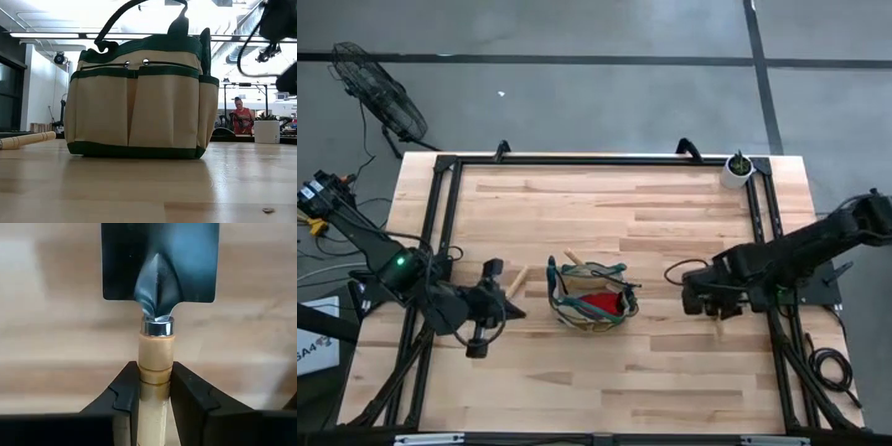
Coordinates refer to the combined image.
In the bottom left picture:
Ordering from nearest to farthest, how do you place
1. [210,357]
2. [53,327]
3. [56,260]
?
[56,260] → [53,327] → [210,357]

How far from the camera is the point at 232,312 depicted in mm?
129

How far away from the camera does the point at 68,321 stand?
0.412 ft

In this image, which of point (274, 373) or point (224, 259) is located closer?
point (224, 259)

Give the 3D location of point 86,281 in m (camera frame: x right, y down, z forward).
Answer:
(-0.035, -0.029, 0.111)

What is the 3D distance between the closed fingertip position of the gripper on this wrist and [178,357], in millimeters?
45

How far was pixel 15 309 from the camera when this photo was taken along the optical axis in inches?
4.64

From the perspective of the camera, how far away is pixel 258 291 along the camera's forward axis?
12.1cm

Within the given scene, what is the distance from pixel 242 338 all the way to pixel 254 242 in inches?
2.52

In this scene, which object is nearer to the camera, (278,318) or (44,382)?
(278,318)

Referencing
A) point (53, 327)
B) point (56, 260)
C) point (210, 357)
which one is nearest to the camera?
point (56, 260)

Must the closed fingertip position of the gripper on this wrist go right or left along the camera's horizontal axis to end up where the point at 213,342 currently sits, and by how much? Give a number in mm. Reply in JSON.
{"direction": "right", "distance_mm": 41}

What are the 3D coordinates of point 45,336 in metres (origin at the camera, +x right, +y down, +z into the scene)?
(-0.070, 0.002, 0.132)

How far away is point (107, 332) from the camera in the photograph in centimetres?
13.3

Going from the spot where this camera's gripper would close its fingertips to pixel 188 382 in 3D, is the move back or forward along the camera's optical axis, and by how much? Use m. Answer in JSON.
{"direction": "back", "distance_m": 0.032}

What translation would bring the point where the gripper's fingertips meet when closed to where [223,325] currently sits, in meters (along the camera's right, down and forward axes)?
(0.045, -0.025, 0.025)

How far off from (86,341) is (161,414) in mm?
71

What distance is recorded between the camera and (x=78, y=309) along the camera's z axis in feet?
0.40

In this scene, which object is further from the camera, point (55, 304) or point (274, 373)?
point (274, 373)

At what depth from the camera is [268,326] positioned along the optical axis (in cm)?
13.7

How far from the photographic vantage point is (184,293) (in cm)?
8.7

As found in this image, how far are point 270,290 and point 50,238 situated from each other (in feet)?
0.41

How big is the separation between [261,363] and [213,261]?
11.1cm

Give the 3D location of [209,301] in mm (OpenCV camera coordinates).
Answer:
(26, -14, 89)

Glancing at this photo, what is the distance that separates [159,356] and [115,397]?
0.102 feet

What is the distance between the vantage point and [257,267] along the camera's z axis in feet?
0.37
